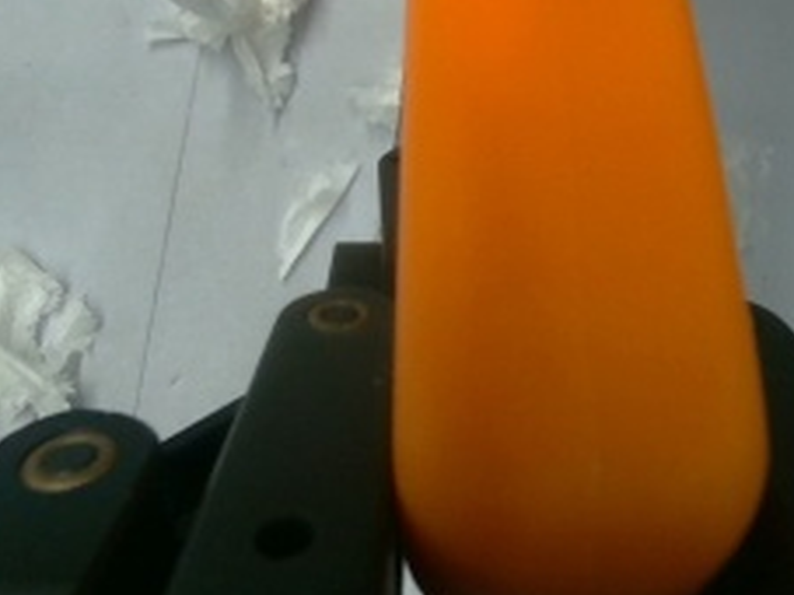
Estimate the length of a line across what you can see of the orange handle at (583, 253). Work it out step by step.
Physical size ~ 3.1 cm
Opposite edges: (400, 253), (732, 253)
Size in the image = 732 - 400 = 332 px
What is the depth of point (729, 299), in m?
0.069
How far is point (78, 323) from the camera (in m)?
0.185
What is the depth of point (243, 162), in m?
0.188
